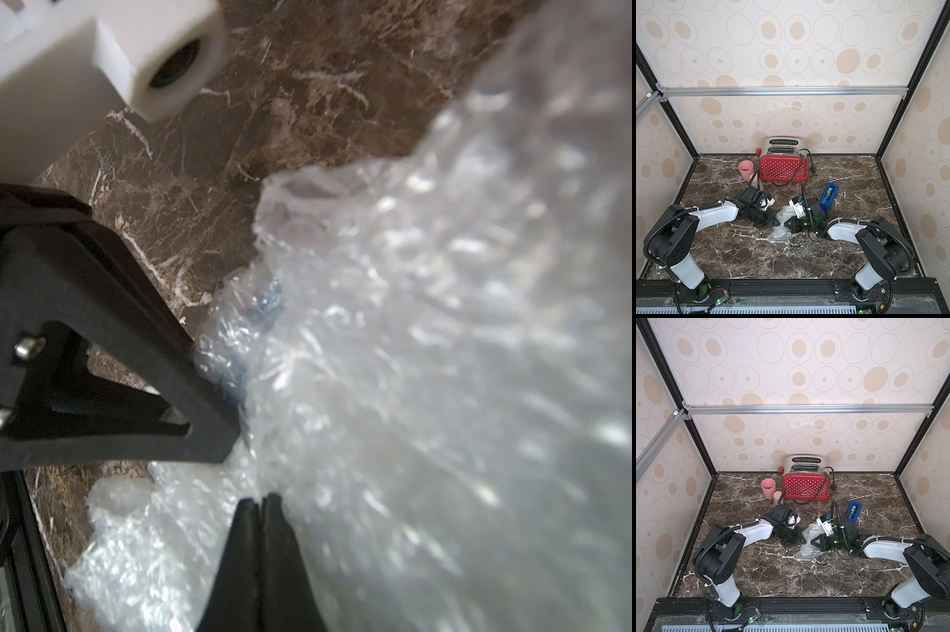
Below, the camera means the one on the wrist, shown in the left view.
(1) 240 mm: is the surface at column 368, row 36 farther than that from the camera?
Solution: no
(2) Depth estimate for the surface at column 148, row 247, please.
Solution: Its depth is about 244 mm.
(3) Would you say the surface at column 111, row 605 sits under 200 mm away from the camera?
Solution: yes
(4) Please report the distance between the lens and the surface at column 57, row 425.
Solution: I'd say 94 mm.
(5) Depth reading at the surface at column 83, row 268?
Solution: About 84 mm.
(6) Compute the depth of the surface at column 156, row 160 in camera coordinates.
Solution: I'd say 259 mm.
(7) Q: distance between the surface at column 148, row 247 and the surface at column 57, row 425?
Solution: Around 176 mm, point to point.
